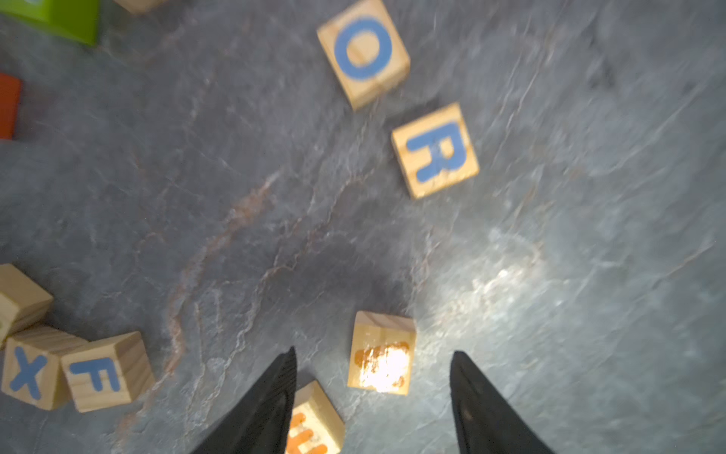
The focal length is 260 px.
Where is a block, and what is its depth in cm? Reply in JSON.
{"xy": [361, 41], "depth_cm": 10.8}
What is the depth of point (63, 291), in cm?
13.9
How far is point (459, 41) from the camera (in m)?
0.118
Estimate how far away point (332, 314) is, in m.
0.133
